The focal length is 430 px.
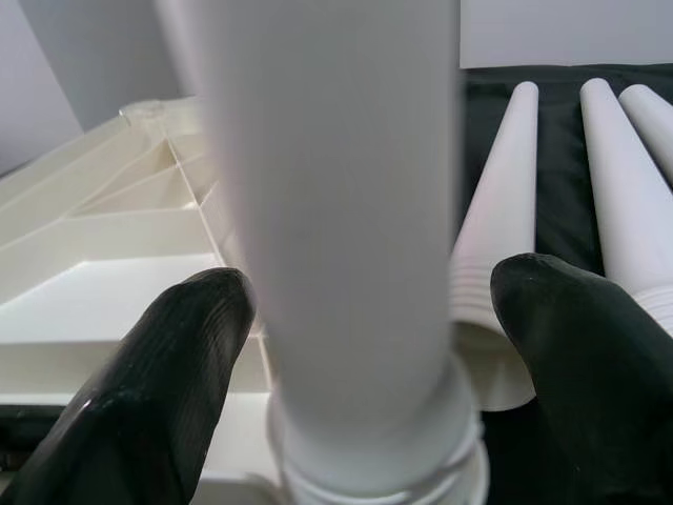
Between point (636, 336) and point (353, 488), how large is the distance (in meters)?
0.06

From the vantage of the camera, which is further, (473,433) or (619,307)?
(473,433)

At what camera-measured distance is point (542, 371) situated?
78mm

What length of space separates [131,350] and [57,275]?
243 mm

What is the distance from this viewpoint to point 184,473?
0.06 metres

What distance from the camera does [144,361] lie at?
0.06 meters

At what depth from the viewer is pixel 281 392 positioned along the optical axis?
0.274 ft

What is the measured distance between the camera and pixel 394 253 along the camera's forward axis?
0.214 ft

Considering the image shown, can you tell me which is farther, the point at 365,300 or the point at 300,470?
the point at 300,470

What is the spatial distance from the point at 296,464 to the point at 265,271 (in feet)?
0.18

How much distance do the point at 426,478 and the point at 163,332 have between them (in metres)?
0.06

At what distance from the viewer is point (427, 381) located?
0.08 meters

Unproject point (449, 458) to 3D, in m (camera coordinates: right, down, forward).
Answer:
(0.023, 0.043, 0.085)

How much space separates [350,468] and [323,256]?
4.6 centimetres

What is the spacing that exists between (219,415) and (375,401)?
1.12 inches

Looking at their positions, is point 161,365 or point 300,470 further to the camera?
point 300,470

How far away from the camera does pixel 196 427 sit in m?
0.06

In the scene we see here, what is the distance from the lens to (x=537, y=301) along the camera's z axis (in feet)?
0.26

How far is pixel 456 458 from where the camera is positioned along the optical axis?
0.09 m

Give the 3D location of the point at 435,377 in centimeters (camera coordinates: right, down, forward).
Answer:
(1.9, 2.5, 8.1)

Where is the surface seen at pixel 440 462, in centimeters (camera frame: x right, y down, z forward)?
(2.0, 4.3, 8.3)
